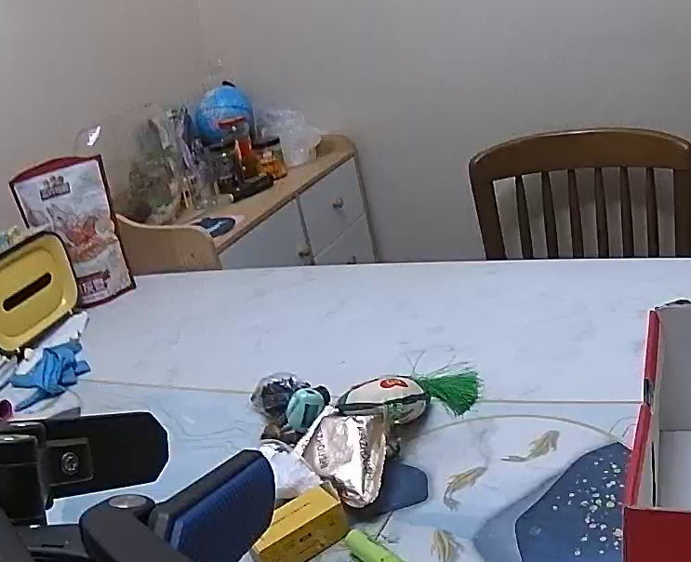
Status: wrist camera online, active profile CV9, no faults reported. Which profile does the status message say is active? The active profile is CV9.
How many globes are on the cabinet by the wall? There is one globe on the cabinet.
What distance is there between the spot at pixel (492, 45) and the chair seen at (584, 151)? No need to be exact. Tell me briefly. I get 304 millimeters.
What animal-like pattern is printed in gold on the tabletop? The tabletop has gold fish printed on it.
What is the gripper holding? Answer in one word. Nothing
